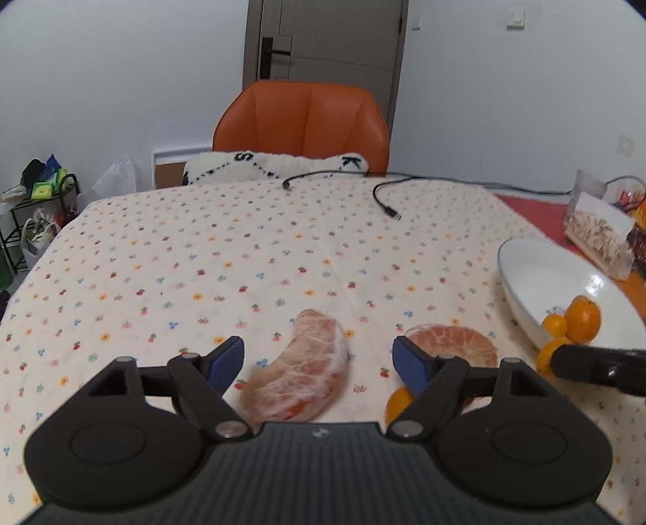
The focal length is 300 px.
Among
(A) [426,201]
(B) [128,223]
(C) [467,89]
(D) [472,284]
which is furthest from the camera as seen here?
(C) [467,89]

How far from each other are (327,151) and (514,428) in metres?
0.822

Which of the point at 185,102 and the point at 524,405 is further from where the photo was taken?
the point at 185,102

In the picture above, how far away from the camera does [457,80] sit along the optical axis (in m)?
1.052

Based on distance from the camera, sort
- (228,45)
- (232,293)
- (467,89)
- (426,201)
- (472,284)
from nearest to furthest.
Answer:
(232,293) → (472,284) → (426,201) → (467,89) → (228,45)

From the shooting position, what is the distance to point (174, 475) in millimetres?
42

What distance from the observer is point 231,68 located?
1.226 meters

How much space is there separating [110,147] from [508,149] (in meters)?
1.876

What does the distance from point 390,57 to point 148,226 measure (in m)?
1.701

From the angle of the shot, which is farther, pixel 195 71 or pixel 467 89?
pixel 195 71

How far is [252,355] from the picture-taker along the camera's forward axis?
0.598 feet

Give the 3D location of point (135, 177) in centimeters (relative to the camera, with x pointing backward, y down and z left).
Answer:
(-120.2, -44.8, 89.2)

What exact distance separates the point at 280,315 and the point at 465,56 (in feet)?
4.562

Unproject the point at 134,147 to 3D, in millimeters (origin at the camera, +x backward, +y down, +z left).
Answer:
(-1286, -656, 994)

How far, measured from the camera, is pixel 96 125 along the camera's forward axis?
1128mm

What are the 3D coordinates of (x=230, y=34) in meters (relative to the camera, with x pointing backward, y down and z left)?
(-1.111, -1.174, 0.448)

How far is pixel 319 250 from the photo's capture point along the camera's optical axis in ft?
0.949

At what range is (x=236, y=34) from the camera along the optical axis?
1121 mm

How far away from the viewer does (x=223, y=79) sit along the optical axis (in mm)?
1250

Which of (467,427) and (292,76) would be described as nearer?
(467,427)

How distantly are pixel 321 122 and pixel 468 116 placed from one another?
0.738 meters

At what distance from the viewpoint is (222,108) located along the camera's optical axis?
1.339 meters

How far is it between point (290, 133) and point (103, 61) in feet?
4.048
